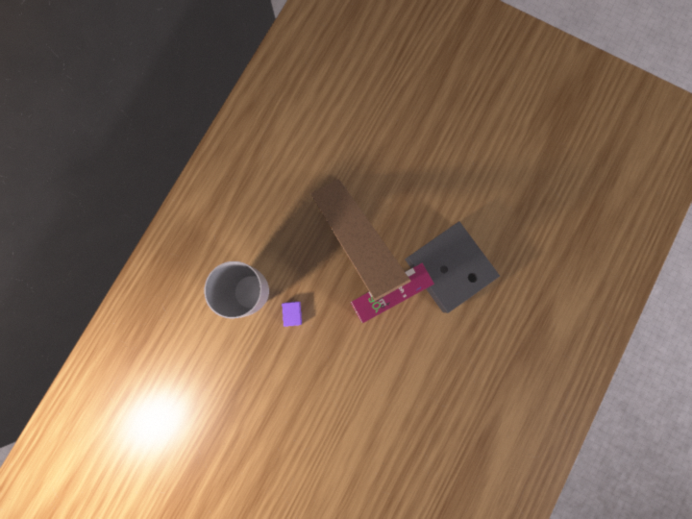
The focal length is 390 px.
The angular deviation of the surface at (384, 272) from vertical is 59 degrees.
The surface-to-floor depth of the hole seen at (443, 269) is 0.5 cm.
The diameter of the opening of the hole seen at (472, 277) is 1.5 cm.
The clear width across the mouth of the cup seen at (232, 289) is 7.1 cm.
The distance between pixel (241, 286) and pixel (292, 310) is 8.9 cm.
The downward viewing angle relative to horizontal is 83 degrees.
